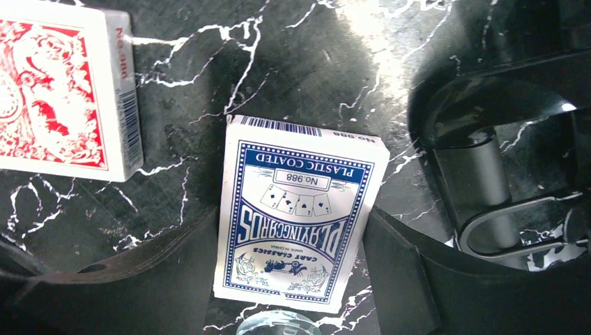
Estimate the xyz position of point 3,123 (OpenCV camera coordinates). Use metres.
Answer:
(-0.113, -0.018, 0.116)

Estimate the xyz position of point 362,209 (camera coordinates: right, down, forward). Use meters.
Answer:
(0.029, 0.017, 0.129)

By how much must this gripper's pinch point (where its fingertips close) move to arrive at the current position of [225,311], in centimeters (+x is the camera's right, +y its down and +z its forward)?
(-3.6, 7.0, 3.7)

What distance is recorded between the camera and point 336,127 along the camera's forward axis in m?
0.134

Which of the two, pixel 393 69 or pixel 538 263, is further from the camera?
pixel 538 263

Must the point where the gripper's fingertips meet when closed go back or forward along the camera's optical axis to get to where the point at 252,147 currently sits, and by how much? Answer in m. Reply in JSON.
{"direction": "back", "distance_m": 0.033}

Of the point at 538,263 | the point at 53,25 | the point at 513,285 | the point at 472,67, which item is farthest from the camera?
the point at 538,263

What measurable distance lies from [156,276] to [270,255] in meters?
0.079

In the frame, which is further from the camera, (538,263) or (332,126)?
(538,263)

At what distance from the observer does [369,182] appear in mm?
124

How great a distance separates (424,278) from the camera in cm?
6.1

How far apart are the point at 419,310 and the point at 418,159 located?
0.296ft

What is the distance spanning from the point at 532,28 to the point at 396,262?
0.110m

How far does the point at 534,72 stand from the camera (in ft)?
0.295

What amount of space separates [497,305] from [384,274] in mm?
44

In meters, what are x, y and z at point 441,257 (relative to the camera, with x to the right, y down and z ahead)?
(0.038, 0.023, 0.079)

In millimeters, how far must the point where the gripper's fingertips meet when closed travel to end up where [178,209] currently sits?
52

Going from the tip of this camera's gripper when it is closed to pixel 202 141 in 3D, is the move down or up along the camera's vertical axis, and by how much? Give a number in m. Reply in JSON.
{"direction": "up", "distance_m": 0.031}

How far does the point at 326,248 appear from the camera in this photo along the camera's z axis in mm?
138

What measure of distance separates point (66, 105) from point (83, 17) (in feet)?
0.110

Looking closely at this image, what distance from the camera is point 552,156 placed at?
139 mm

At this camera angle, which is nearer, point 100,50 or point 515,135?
point 100,50

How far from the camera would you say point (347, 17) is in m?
0.115

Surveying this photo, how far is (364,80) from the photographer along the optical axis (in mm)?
126

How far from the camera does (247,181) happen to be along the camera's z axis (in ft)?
0.403

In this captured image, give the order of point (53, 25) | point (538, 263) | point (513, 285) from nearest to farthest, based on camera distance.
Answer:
point (513, 285), point (53, 25), point (538, 263)

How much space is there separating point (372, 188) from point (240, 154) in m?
0.055
